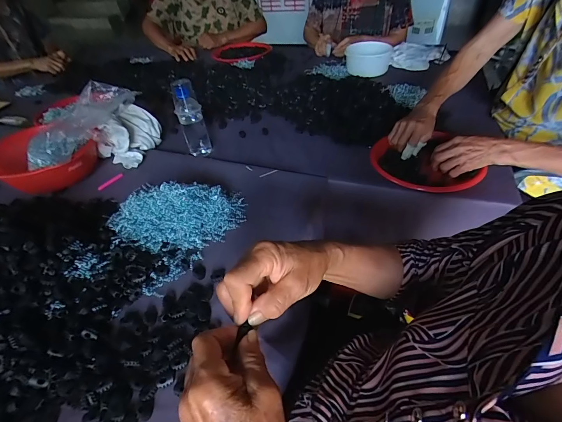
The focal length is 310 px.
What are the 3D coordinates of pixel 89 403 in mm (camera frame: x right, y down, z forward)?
(-233, 234, 376)

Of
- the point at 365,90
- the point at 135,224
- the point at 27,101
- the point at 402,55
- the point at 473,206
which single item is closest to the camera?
the point at 135,224

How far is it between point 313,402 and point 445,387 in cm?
15.4

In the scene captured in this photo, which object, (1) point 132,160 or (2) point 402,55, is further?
(2) point 402,55

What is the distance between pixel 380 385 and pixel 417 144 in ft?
1.789

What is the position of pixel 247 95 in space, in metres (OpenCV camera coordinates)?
(-0.111, -0.382, 1.024)

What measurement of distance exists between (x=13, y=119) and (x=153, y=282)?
39.13 inches

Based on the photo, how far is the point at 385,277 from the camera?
382 mm

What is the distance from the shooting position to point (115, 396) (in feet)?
1.244

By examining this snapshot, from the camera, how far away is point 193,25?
1634mm

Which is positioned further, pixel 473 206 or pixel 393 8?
pixel 393 8

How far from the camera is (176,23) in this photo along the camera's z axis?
1.636 m

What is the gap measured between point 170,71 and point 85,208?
0.774 m

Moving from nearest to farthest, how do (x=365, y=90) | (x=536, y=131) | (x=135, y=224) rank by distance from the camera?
(x=135, y=224)
(x=536, y=131)
(x=365, y=90)

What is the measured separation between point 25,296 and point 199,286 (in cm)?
23.9

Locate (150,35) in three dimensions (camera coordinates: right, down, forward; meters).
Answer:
(-0.661, -0.885, 1.562)

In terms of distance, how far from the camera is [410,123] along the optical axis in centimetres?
68.4

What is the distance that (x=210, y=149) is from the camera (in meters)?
0.843

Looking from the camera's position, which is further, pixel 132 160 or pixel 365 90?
pixel 365 90

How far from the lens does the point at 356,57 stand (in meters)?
1.100

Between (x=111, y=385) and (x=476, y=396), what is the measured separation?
39.9 cm

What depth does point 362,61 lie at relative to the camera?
1095 mm

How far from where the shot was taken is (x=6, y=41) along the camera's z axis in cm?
145.4
